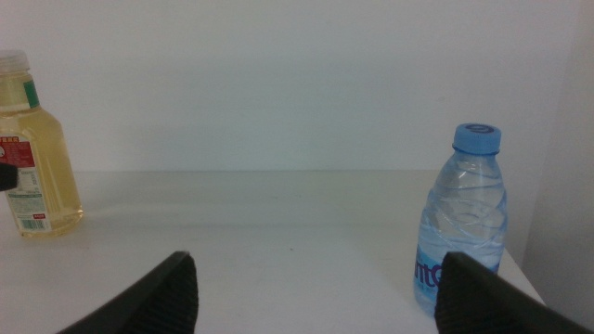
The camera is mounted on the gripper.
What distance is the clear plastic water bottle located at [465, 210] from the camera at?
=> Approx. 312 millimetres.
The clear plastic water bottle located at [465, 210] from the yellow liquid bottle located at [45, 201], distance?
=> Approx. 437 millimetres.
